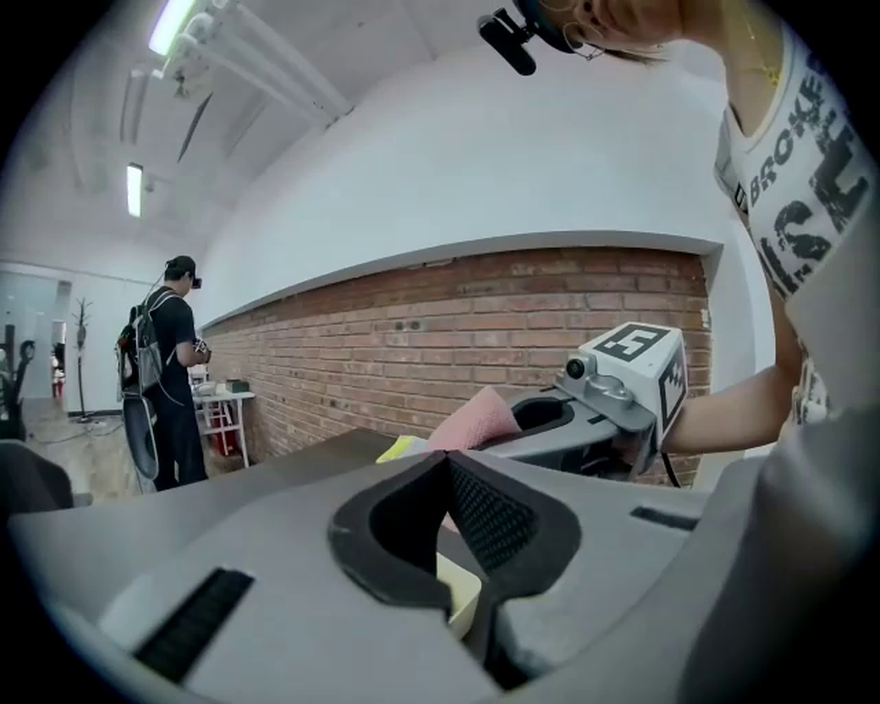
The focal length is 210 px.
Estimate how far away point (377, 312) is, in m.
0.87
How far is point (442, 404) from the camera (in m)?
0.74
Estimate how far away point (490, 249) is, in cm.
62.3
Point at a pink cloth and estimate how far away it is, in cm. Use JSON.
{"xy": [484, 418], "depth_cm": 13.2}
